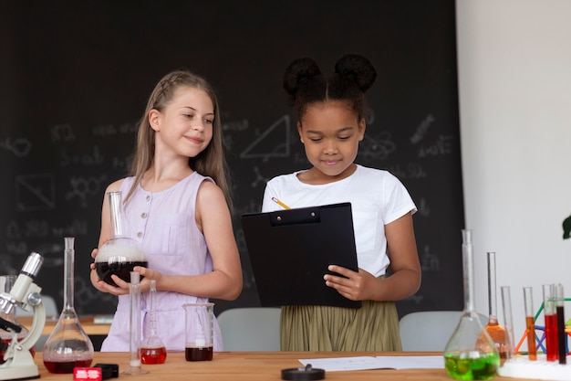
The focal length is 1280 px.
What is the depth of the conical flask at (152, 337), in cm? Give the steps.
Opposite edges: (153, 280), (153, 364)
True span ≈ 15.6 cm
Span in pixels = 364 - 280 = 84 px
Distance from the camera = focal length × true span / span in pixels = 1280 × 15.6 / 84 = 237.7 cm
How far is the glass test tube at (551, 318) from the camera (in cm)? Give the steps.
Opposite edges: (548, 284), (552, 361)
True span ≈ 12.9 cm
Span in pixels = √((552 - 548)² + (361 - 284)²) = 77 px
Distance from the camera = focal length × true span / span in pixels = 1280 × 12.9 / 77 = 214.4 cm
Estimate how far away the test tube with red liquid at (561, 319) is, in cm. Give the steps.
Opposite edges: (559, 284), (563, 364)
True span ≈ 13.4 cm
Span in pixels = √((563 - 559)² + (364 - 284)²) = 80 px
Distance from the camera = focal length × true span / span in pixels = 1280 × 13.4 / 80 = 214.4 cm
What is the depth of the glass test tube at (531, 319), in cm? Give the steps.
Opposite edges: (527, 286), (532, 360)
True span ≈ 12.7 cm
Span in pixels = √((532 - 527)² + (360 - 286)²) = 74 px
Distance from the camera = focal length × true span / span in pixels = 1280 × 12.7 / 74 = 219.7 cm
